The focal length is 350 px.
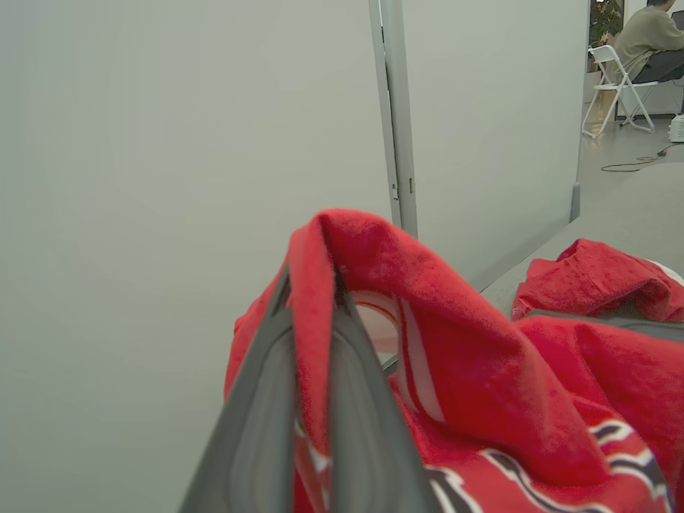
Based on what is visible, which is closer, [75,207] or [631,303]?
[75,207]

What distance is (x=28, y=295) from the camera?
36.9cm

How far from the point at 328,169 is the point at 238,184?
0.593 ft

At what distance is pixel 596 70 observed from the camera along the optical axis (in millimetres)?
3178

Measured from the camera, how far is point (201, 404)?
0.566 metres

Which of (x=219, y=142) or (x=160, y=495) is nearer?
(x=219, y=142)

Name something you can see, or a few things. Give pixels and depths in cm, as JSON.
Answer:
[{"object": "person", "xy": [657, 35], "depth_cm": 262.3}]

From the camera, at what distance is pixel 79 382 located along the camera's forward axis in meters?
0.431

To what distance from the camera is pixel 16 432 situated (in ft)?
1.288

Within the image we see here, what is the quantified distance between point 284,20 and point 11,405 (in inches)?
25.69

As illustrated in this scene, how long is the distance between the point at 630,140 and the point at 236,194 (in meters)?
3.539

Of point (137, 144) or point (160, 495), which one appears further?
point (160, 495)

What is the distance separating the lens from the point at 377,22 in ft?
2.050

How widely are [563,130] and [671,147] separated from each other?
2.047m

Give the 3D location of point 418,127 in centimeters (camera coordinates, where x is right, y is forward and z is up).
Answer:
(16.5, 76.1, 28.0)

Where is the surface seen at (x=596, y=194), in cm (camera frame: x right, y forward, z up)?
(139.2, 201.8, 34.5)

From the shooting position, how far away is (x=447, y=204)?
89.5 cm

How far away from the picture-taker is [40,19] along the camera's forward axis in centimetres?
30.9
